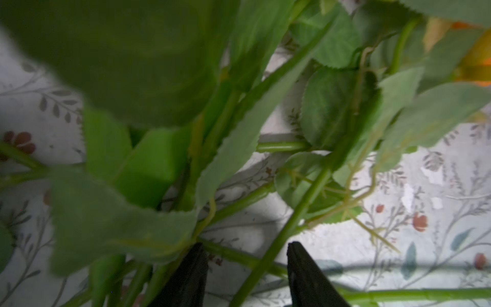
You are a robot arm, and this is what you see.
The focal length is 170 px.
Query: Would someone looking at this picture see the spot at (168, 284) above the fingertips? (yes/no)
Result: No.
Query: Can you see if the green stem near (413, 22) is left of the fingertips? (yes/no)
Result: No.
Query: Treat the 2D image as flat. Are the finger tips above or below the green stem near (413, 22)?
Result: Below.
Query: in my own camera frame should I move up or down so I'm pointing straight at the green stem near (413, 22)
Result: Up.
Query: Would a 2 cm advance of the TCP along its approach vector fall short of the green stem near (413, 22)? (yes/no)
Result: Yes.
